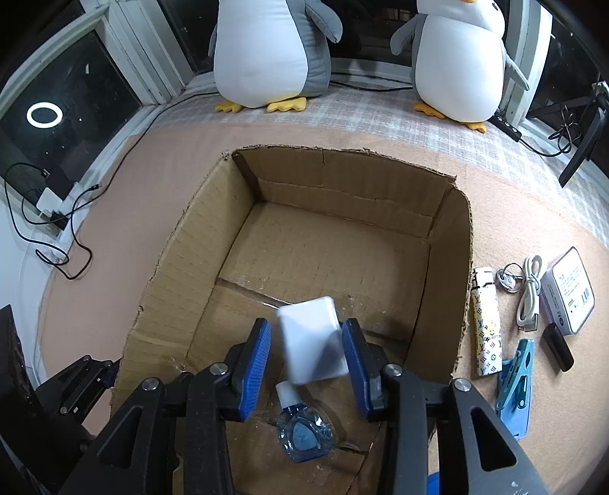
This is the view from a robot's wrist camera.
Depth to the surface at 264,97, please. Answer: 25.9 cm.
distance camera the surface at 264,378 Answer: 14.7 cm.
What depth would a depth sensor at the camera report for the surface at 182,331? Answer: 15.5 cm.
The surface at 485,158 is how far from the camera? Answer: 19.2 cm.
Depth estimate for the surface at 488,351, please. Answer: 11.9 cm.
